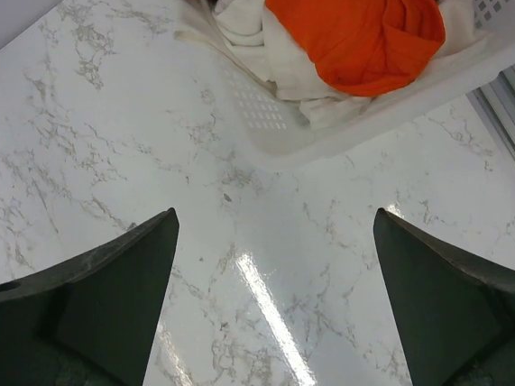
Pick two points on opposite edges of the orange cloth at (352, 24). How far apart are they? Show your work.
Actual size ≈ 13.4 cm
Edge pixels: (282, 24), (443, 24)
Size in pixels = 443 - 282 = 161 px
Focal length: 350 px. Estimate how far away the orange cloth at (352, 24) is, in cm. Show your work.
Distance = focal length × actual size / size in pixels = 350 × 13.4 / 161 = 29.1 cm
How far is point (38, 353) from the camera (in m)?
0.065
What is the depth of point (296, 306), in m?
0.394
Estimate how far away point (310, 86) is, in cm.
33.4
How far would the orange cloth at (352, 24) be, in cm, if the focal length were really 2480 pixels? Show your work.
Distance = focal length × actual size / size in pixels = 2480 × 13.4 / 161 = 206.4 cm
